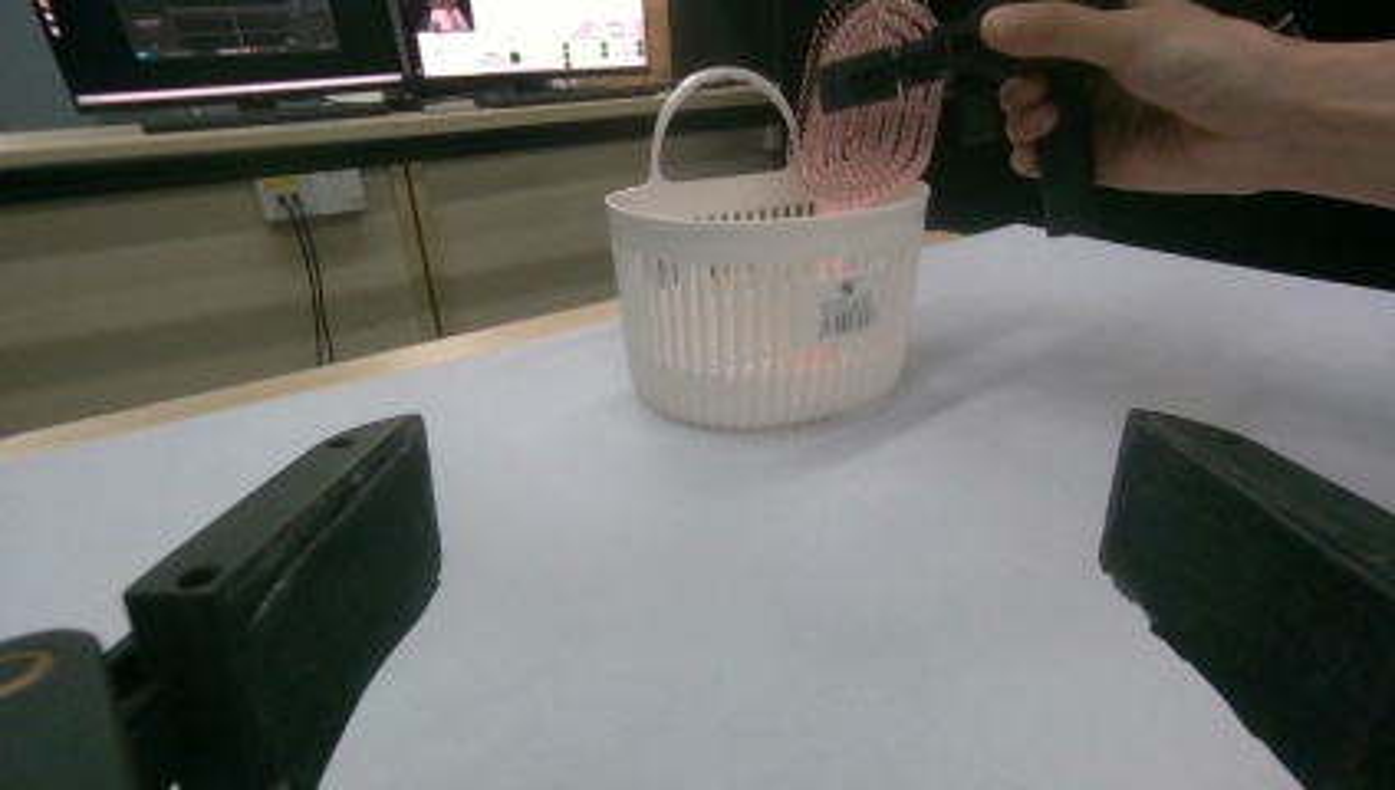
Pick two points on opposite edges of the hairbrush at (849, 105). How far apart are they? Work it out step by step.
True size: about 7.1 cm
Edge pixels: (797, 105), (939, 105)
Apparent size = 939 - 797 = 142 px
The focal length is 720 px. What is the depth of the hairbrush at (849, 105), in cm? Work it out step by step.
Distance from the camera = focal length * true size / apparent size = 720 * 7.1 / 142 = 36.0 cm
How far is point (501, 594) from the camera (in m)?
0.244
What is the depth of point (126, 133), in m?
1.238
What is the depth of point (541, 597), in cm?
24.2
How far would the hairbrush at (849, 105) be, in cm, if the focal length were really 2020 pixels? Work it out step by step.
Distance from the camera = focal length * true size / apparent size = 2020 * 7.1 / 142 = 101.0 cm
